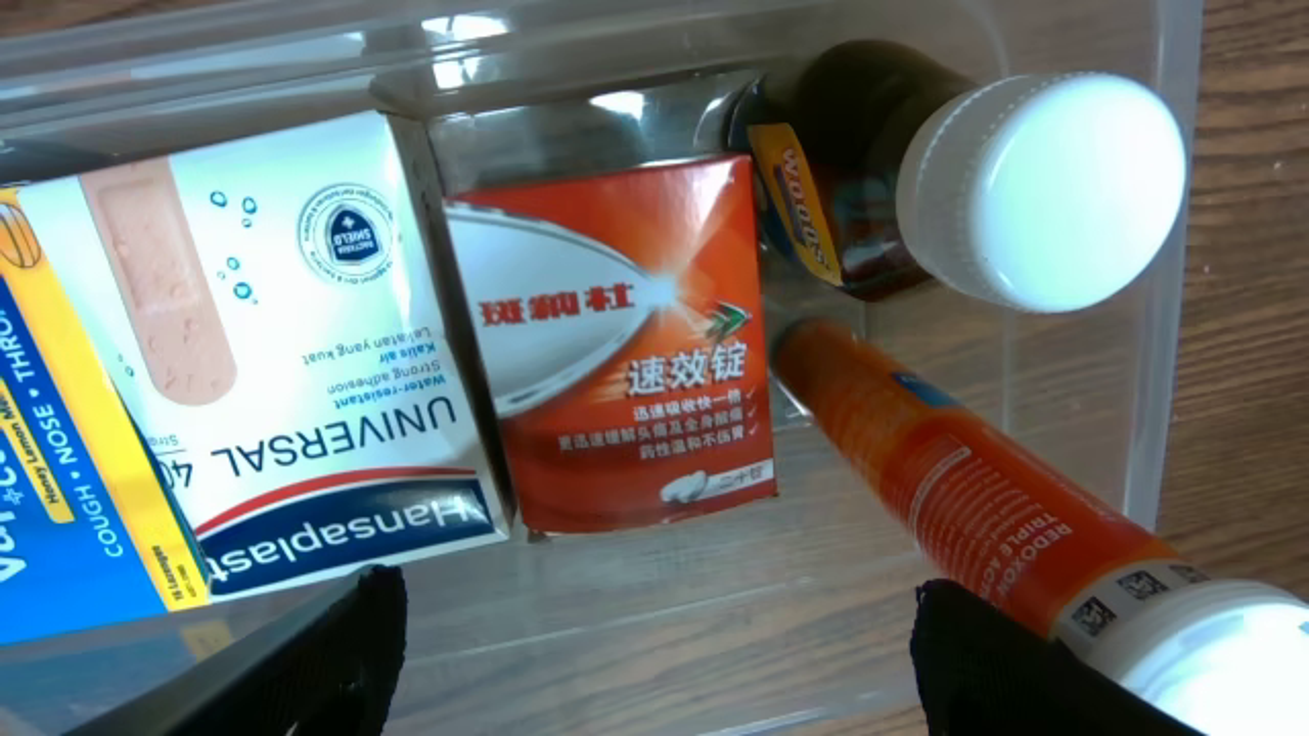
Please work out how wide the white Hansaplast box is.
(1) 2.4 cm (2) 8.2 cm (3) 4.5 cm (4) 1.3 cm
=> 2
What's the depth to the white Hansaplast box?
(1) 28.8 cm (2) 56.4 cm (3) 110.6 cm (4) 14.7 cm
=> 4
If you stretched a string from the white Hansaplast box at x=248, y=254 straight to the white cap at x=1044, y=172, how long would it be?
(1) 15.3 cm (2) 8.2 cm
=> 1
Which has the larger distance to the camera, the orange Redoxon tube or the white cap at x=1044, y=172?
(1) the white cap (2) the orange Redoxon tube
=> 2
